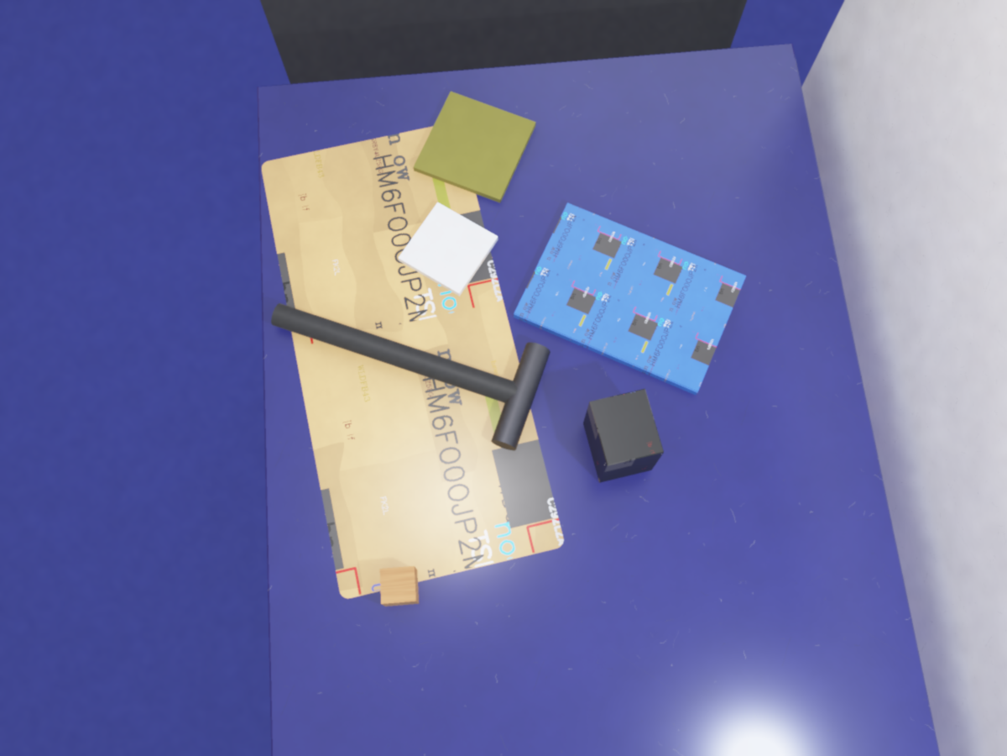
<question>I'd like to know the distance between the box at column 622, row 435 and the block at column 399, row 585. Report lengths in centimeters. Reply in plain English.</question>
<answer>Roughly 25.5 cm.</answer>
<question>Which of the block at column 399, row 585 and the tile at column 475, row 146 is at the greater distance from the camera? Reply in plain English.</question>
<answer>It would be the tile.</answer>
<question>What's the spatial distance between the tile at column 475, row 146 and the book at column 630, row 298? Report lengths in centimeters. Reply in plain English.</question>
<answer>Roughly 24.8 cm.</answer>
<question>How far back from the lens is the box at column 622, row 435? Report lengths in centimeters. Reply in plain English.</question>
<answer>Roughly 92.7 cm.</answer>
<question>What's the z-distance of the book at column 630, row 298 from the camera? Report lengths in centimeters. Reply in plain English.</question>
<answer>Somewhere near 104.6 cm.</answer>
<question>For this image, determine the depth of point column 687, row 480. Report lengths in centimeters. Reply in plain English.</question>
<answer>Roughly 99.9 cm.</answer>
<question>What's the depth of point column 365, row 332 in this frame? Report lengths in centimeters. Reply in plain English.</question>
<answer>102.5 cm, roughly.</answer>
